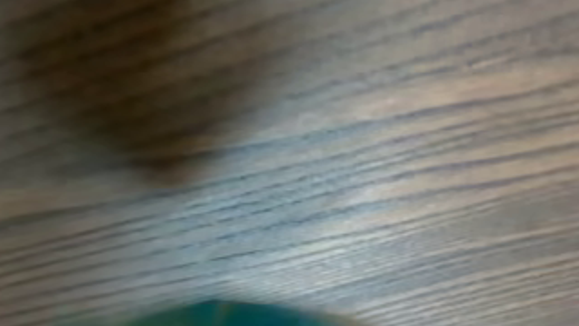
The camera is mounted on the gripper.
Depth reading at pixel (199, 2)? Roughly 149 millimetres.
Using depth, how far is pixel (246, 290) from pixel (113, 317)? Roughly 46 millimetres.
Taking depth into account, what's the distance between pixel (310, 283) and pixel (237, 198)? Roughly 46 millimetres.
